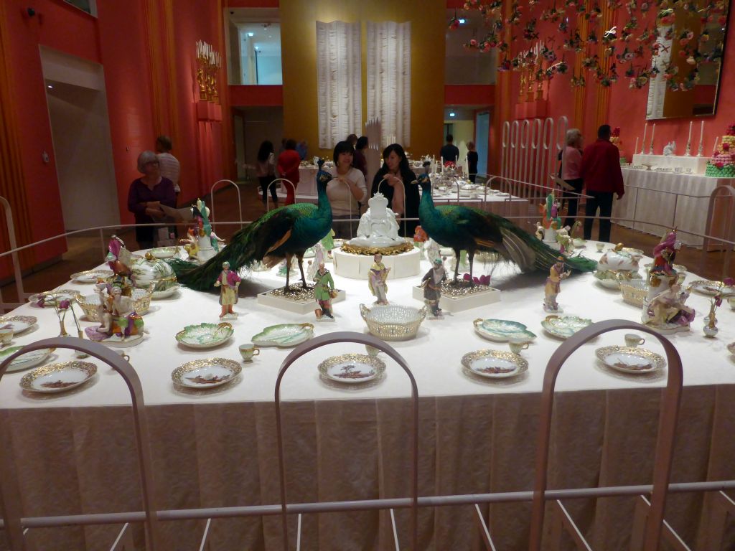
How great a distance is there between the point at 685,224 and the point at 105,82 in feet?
25.6

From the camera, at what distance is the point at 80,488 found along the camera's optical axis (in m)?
1.67

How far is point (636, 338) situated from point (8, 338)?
246 cm

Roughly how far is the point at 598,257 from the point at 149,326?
2849 millimetres

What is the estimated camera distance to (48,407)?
162cm

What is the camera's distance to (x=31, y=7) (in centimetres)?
548

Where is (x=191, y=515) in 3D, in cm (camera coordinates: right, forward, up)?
(-35, 104, -47)

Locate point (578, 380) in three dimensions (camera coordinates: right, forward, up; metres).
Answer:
(0.70, 1.75, -0.35)

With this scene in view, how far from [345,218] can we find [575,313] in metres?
2.46

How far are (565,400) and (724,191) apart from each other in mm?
5641

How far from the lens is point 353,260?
3.21m

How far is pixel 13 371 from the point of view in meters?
1.86

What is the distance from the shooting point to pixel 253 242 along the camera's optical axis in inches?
104

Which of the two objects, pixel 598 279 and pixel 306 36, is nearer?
pixel 598 279

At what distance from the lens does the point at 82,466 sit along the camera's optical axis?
1658 millimetres

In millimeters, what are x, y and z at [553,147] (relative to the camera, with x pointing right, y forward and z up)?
(2909, 8281, 2009)

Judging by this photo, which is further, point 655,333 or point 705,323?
point 705,323

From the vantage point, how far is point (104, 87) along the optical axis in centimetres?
728

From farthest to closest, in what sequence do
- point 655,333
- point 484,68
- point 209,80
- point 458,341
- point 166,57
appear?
point 484,68 → point 209,80 → point 166,57 → point 458,341 → point 655,333

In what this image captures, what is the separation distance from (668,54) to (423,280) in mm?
7028

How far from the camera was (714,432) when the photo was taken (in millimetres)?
1725

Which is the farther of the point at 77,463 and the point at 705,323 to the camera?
the point at 705,323

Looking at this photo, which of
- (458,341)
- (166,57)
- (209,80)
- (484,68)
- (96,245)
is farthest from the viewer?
(484,68)
